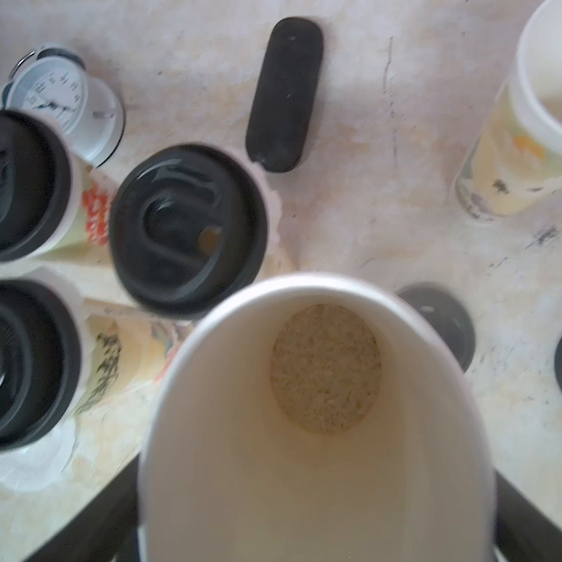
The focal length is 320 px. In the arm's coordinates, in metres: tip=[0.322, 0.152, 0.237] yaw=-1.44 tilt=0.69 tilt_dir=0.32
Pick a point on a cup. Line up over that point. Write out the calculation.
Cup: at (15, 197)
Going straight down, the gripper lands at: (339, 382)
Offset right in the image ≈ -0.173 m
Offset up in the image ≈ 0.106 m
Image right, in the arm's axes = (cos(yaw), sin(yaw)) = (cos(-1.44), sin(-1.44)) = (0.130, -0.991)
Image up, in the arm's axes = (-sin(yaw), cos(yaw)) = (0.991, 0.130)
Move = offset right · image right + offset up · image up = -0.173 · (0.130, -0.991) + 0.106 · (0.991, 0.130) = (0.083, 0.185) m
Goal = tip + move = (0.322, 0.152) + (0.083, 0.185) = (0.405, 0.337) m
Distance to move = √(0.083² + 0.185²) = 0.203 m
Lined up already (within 0.02 m)? 0.203 ≥ 0.02, so no
